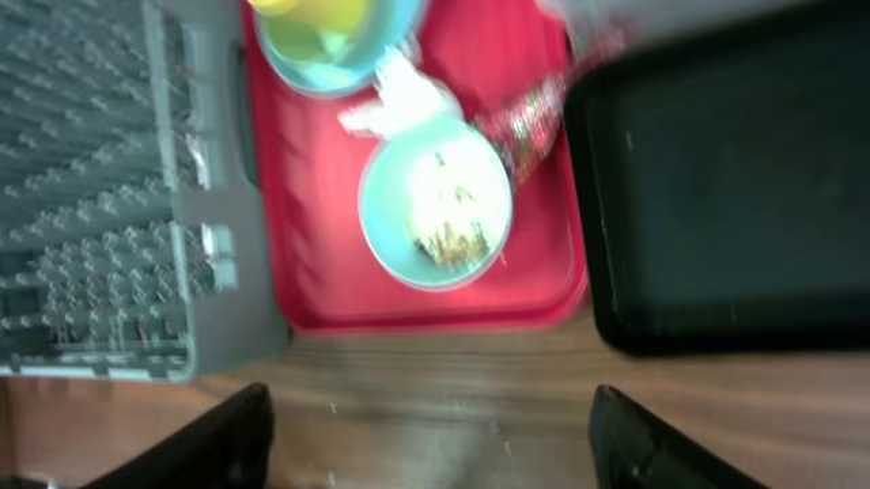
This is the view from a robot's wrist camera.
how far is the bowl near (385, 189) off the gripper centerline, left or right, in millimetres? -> 38 millimetres to the left or so.
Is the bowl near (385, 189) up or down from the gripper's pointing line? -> Move down.
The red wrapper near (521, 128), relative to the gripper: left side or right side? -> For the red wrapper near (521, 128), it's right.
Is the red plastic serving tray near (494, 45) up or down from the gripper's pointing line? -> Move the gripper up.
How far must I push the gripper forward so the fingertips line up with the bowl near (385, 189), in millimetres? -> Approx. 266 millimetres.
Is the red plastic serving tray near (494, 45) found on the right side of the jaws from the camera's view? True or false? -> true
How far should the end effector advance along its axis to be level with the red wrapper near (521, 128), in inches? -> About 9.7 inches, forward only.
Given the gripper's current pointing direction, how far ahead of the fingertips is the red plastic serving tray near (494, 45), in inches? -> 11.7 inches along the approach axis.
